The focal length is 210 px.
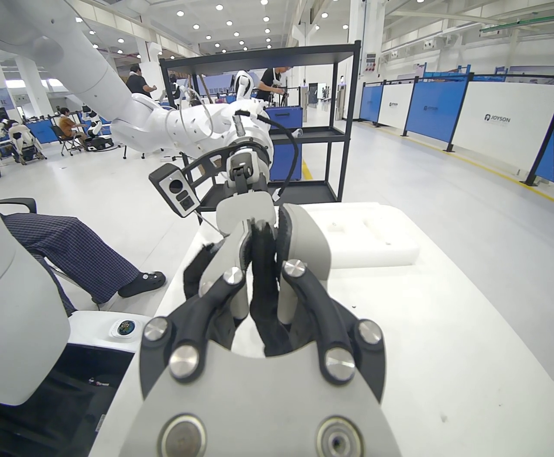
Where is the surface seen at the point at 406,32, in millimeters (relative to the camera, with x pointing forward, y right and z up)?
(4172, 3066, 4177)

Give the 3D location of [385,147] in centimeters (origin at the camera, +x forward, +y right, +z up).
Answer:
(330.9, 191.7, 119.6)

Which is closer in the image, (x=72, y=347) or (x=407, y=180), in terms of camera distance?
(x=72, y=347)

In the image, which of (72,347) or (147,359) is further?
(72,347)

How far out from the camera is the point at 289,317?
88 millimetres

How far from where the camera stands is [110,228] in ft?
5.084

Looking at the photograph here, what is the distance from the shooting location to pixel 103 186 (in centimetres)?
224.8

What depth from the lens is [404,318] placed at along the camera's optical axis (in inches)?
12.86

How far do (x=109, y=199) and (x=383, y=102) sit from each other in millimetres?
5040

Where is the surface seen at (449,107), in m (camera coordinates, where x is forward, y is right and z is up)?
(2.854, 2.702, 1.692)

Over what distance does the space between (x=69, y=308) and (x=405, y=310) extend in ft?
3.408

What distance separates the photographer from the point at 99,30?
12.369 ft

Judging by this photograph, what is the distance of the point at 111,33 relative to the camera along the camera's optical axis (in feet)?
13.010

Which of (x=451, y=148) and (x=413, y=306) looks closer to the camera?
(x=413, y=306)

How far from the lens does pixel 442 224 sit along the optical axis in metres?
1.522

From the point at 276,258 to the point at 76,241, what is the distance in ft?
3.355

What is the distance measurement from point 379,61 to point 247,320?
509.1cm

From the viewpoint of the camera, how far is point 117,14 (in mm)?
3621

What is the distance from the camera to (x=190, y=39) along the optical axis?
15.650ft

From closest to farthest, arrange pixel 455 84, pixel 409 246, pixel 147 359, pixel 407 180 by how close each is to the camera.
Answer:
pixel 147 359
pixel 409 246
pixel 407 180
pixel 455 84

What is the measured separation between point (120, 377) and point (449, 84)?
457.0 centimetres

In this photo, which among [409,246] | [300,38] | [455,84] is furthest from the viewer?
[300,38]

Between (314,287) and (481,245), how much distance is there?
6.182 feet
